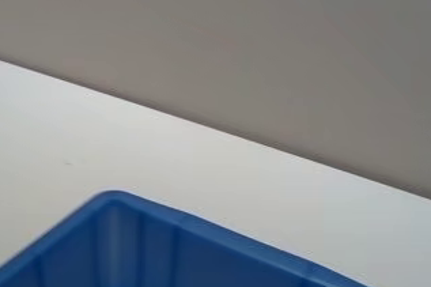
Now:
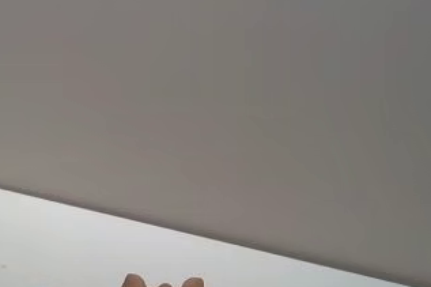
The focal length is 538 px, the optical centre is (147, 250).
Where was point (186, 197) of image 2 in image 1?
[282, 107]
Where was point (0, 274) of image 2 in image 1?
[66, 172]
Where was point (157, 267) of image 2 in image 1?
[242, 182]
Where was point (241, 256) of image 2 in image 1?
[340, 180]
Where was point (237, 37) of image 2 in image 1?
out of view
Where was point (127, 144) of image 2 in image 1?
[220, 38]
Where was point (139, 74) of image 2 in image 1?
out of view
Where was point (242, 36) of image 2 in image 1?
out of view
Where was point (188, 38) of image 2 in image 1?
out of view
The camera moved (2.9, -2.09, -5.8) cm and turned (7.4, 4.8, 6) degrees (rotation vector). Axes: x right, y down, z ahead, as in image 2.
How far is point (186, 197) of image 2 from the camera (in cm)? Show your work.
Same point in image 1: (282, 107)
Lens distortion: small
Corrected for the turn = (282, 107) rotated by (-7.4, -4.8, -6) degrees = (221, 171)
Parallax in x = 221 − 186 = 35 px
Pixels from centre = 221 − 147 = 74 px
Depth = (focal length × move right − pixels from centre × move ahead) ÷ parallax = (538 × 2.9 − 74 × (-5.8)) ÷ 35 = (1560.2 − (-429.2)) ÷ 35 = 1989.4 ÷ 35 = 56.8 cm
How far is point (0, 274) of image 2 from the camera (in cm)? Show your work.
Same point in image 1: (66, 172)
Lens distortion: small
Corrected for the turn = (66, 172) rotated by (-7.4, -4.8, -6) degrees = (16, 253)
Parallax in y = 253 − 274 = -21 px
Pixels from centre = 253 − 250 = 3 px
Depth = (focal length × move down − pixels from centre × move ahead) ÷ parallax = (538 × (-2.09) − 3 × (-5.8)) ÷ (-21) = (-1124.42 − (-17.4)) ÷ (-21) = -1107.02 ÷ (-21) = 52.7 cm
